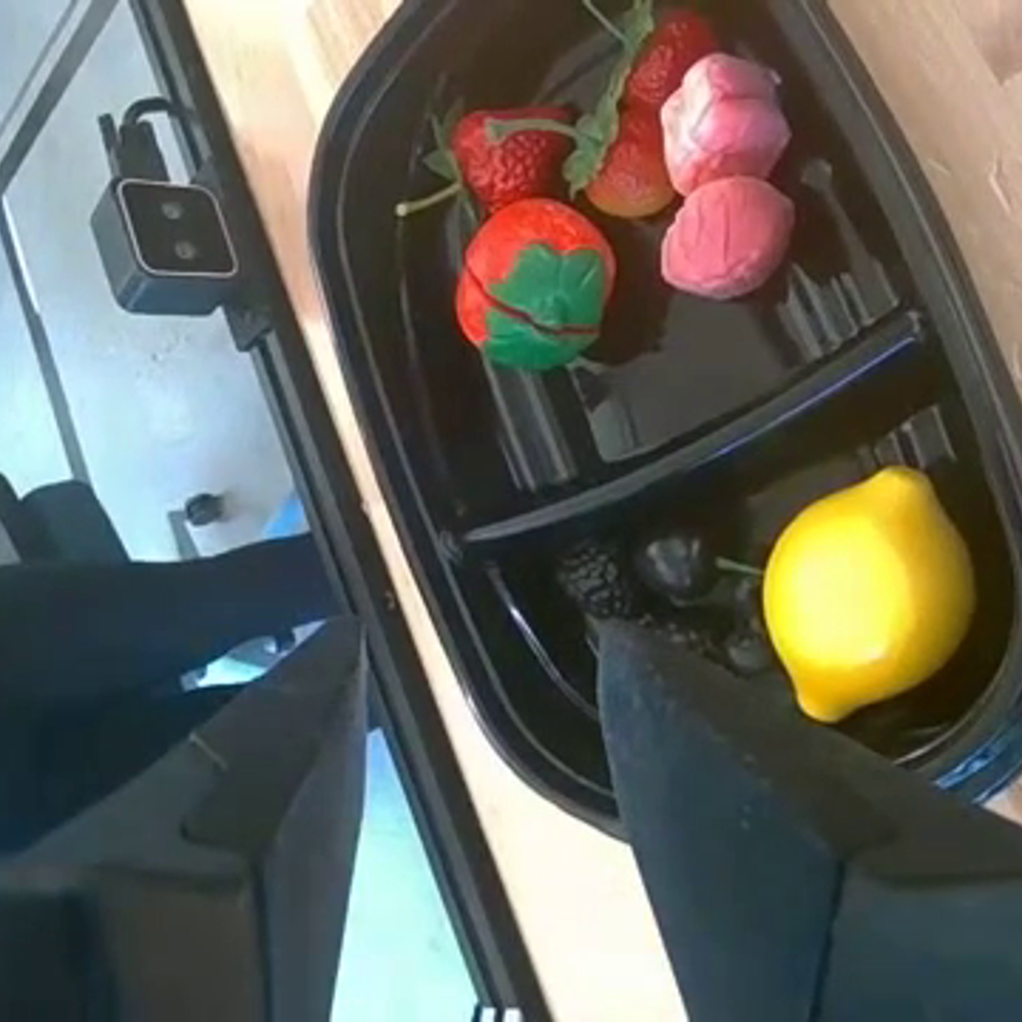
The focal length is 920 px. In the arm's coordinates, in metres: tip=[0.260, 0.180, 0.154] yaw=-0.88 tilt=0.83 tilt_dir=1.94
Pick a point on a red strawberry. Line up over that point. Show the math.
Red strawberry: pixel (628, 188)
Going straight down, the gripper lands at: (883, 551)
Offset right in the picture ≈ -0.074 m
Offset up in the picture ≈ 0.087 m
Picture right, in the arm's axes = (cos(yaw), sin(yaw)) = (cos(-0.88), sin(-0.88)) = (0.637, -0.771)
Picture up, in the arm's axes = (-sin(yaw), cos(yaw)) = (0.771, 0.637)
Move = offset right * picture right + offset up * picture up = -0.074 * (0.637, -0.771) + 0.087 * (0.771, 0.637) = (0.020, 0.112) m
Goal = tip + move = (0.260, 0.180) + (0.020, 0.112) = (0.280, 0.292) m
Length of the move = sqrt(0.020^2 + 0.112^2) = 0.114 m
Lined up already (within 0.02 m)? 0.114 >= 0.02, so no
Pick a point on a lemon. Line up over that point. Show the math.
Lemon: pixel (867, 572)
Going straight down, the gripper lands at: (883, 551)
Offset right in the picture ≈ -0.002 m
Offset up in the picture ≈ -0.004 m
Picture right, in the arm's axes = (cos(yaw), sin(yaw)) = (cos(-0.88), sin(-0.88)) = (0.637, -0.771)
Picture up, in the arm's axes = (-sin(yaw), cos(yaw)) = (0.771, 0.637)
Move = offset right * picture right + offset up * picture up = -0.002 * (0.637, -0.771) + (-0.004) * (0.771, 0.637) = (-0.004, -0.001) m
Goal = tip + move = (0.260, 0.180) + (-0.004, -0.001) = (0.256, 0.179) m
Length of the move = sqrt((-0.004)^2 + (-0.001)^2) = 0.004 m
Lined up already (within 0.02 m)? 0.004 < 0.02, so yes
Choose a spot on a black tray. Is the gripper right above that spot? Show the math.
Black tray: pixel (520, 484)
Going straight down, the gripper lands at: (883, 551)
Offset right in the picture ≈ -0.113 m
Offset up in the picture ≈ 0.006 m
Picture right, in the arm's axes = (cos(yaw), sin(yaw)) = (cos(-0.88), sin(-0.88)) = (0.637, -0.771)
Picture up, in the arm's axes = (-sin(yaw), cos(yaw)) = (0.771, 0.637)
Move = offset right * picture right + offset up * picture up = -0.113 * (0.637, -0.771) + 0.006 * (0.771, 0.637) = (-0.067, 0.091) m
Goal = tip + move = (0.260, 0.180) + (-0.067, 0.091) = (0.193, 0.271) m
Length of the move = sqrt((-0.067)^2 + 0.091^2) = 0.113 m
Lined up (within 0.02 m)? 0.113 >= 0.02, so no
